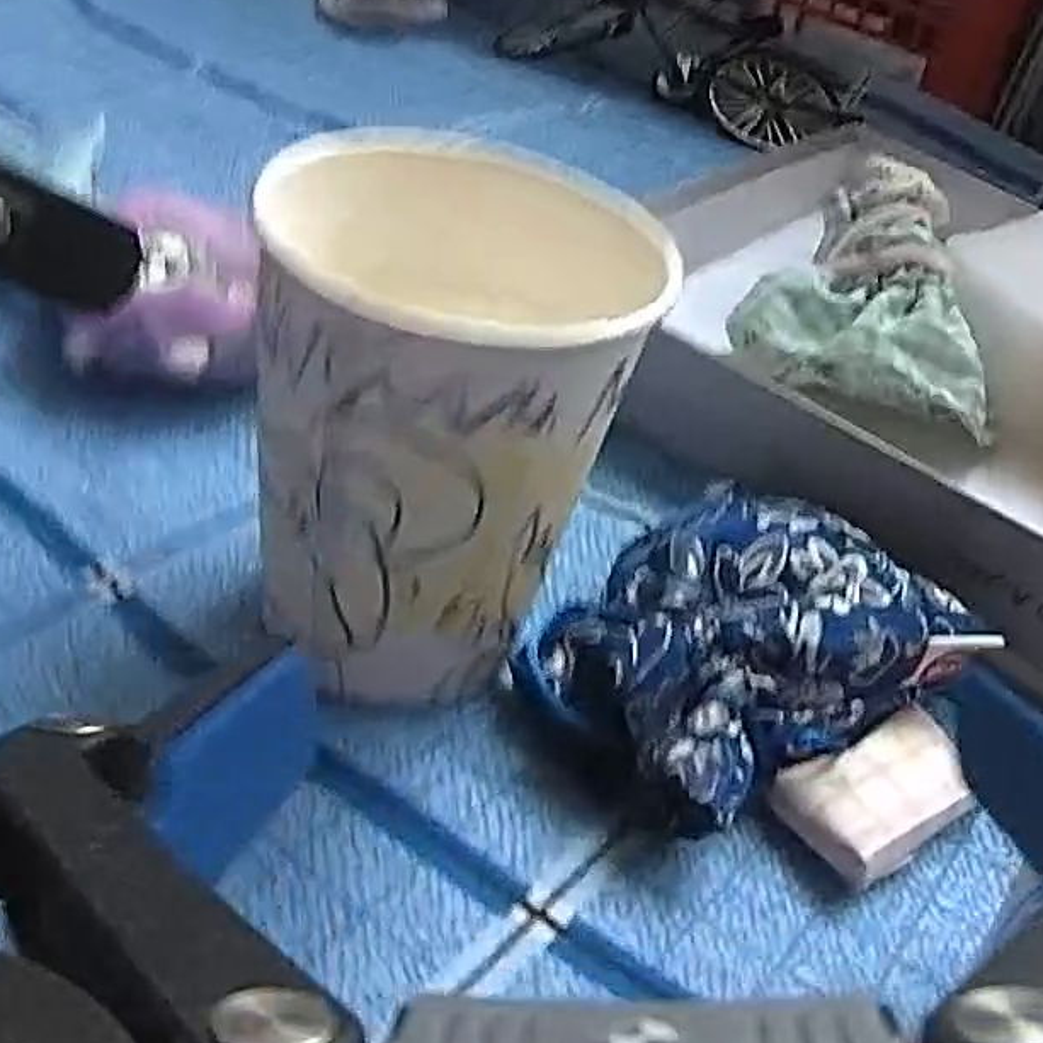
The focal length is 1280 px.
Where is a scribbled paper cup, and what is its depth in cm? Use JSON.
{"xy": [495, 347], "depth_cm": 18.9}
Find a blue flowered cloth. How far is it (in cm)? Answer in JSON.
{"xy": [751, 638], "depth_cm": 23.5}
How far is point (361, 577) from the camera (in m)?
0.217
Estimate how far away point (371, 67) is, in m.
0.520
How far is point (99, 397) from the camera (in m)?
0.290
